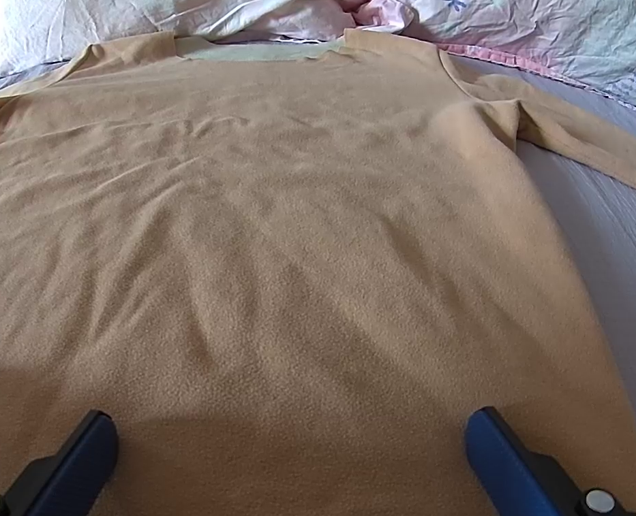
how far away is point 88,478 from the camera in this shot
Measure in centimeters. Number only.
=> 7.9
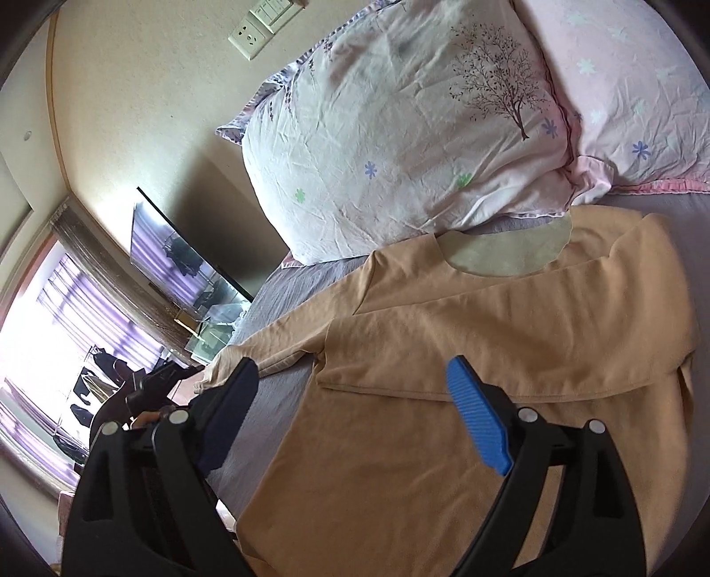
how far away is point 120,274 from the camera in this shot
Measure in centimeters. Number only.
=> 232.3
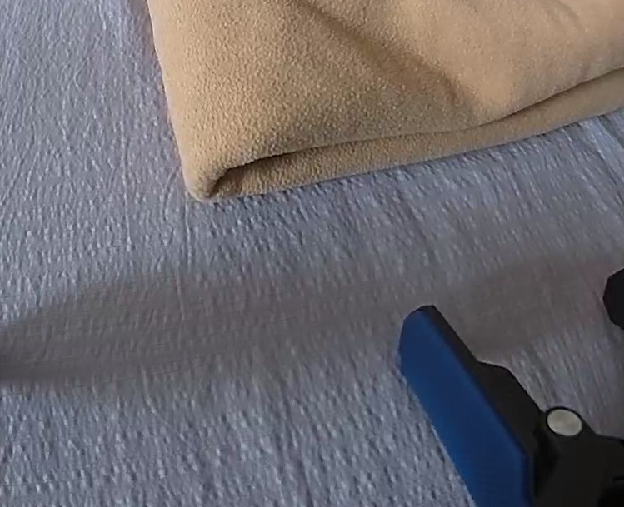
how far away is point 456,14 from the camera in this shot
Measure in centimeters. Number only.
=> 13.4
